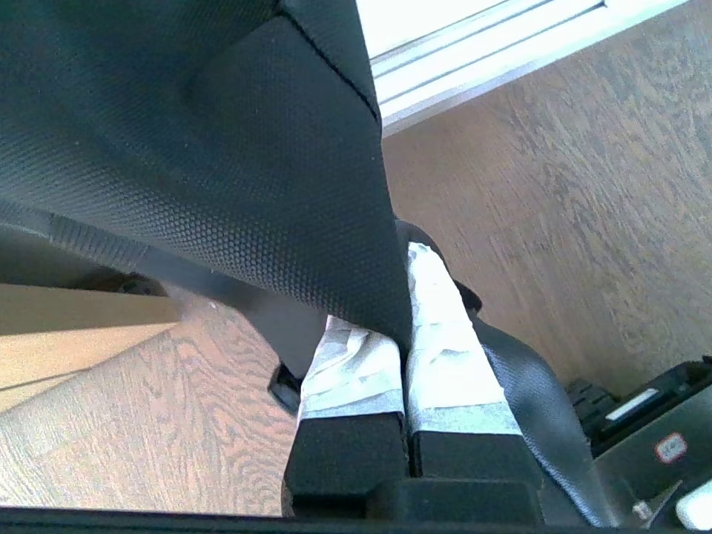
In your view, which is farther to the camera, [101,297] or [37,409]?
[37,409]

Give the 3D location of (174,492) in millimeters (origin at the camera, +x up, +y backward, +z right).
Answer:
(-352, -735, -283)

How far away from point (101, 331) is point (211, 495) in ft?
1.24

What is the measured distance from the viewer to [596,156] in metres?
0.83

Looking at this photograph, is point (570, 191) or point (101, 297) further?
point (570, 191)

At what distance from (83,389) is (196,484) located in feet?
0.76

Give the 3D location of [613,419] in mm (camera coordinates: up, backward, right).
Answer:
(-180, -566, 303)

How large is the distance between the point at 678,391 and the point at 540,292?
269mm

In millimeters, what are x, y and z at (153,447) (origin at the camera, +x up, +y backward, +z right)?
(-284, -740, -317)

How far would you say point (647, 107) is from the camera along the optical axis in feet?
2.76

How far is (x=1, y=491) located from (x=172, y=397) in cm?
29.6

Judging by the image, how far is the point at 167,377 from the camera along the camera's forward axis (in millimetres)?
752

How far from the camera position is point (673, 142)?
837 millimetres

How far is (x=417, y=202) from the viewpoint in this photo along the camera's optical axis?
31.61 inches

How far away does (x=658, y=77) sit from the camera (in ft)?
2.78

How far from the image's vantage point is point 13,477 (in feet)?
2.37

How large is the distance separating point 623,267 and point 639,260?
0.03m

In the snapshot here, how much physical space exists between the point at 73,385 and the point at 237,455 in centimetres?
28.1

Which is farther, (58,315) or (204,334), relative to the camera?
(204,334)

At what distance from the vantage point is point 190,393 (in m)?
0.75

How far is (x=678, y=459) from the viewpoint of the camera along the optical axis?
525 millimetres
